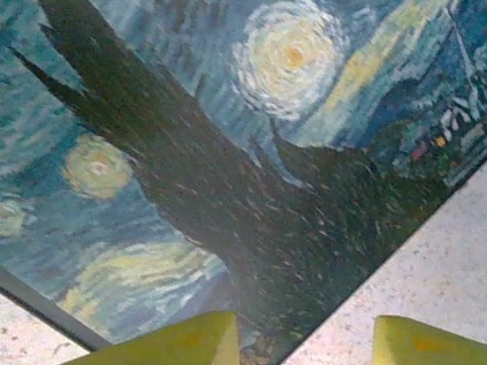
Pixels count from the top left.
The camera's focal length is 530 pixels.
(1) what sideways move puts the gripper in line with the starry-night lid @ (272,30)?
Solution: Left 0.3in
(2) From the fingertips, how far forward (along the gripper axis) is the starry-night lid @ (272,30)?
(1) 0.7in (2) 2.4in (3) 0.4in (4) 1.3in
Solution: 2
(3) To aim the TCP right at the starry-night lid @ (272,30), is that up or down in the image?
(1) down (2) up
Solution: 2
